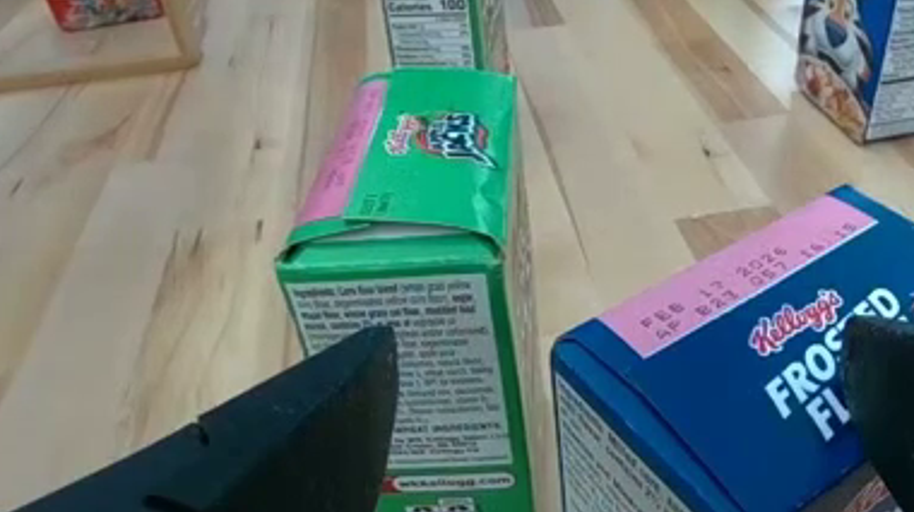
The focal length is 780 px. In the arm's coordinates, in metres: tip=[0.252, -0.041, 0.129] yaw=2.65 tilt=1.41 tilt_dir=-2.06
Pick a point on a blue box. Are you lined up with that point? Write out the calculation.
Blue box: pixel (802, 383)
Spot straight below the gripper: (615, 397)
Offset right in the picture ≈ 0.027 m
Offset up in the picture ≈ 0.000 m
Picture right, in the arm's axes = (cos(yaw), sin(yaw)) = (cos(2.65), sin(2.65)) = (-0.882, 0.472)
Picture up, in the arm's axes = (-sin(yaw), cos(yaw)) = (-0.472, -0.882)
Move = offset right · picture right + offset up · picture up = 0.027 · (-0.882, 0.472) + 0.000 · (-0.472, -0.882) = (-0.024, 0.013) m
Target = tip + move = (0.252, -0.041) + (-0.024, 0.013) = (0.228, -0.028) m
Distance to move = √((-0.024)² + 0.013²) = 0.027 m
Lined up (within 0.02 m)? 0.027 ≥ 0.02, so no
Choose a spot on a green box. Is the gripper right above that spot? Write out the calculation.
Green box: pixel (417, 304)
Spot straight below the gripper: (615, 397)
Offset right in the picture ≈ -0.035 m
Offset up in the picture ≈ 0.036 m
Picture right, in the arm's axes = (cos(yaw), sin(yaw)) = (cos(2.65), sin(2.65)) = (-0.882, 0.472)
Picture up, in the arm's axes = (-sin(yaw), cos(yaw)) = (-0.472, -0.882)
Move = offset right · picture right + offset up · picture up = -0.035 · (-0.882, 0.472) + 0.036 · (-0.472, -0.882) = (0.014, -0.048) m
Target = tip + move = (0.252, -0.041) + (0.014, -0.048) = (0.266, -0.089) m
Distance to move = √(0.014² + (-0.048)²) = 0.050 m
Lined up (within 0.02 m)? 0.050 ≥ 0.02, so no
